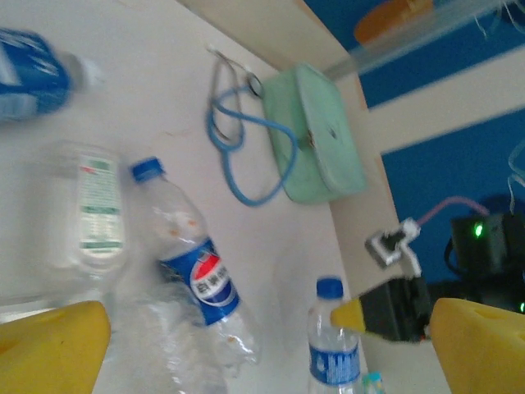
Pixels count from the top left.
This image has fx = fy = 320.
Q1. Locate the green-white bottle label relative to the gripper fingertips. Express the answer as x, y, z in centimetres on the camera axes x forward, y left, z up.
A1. (14.6, 12.2, 2.9)

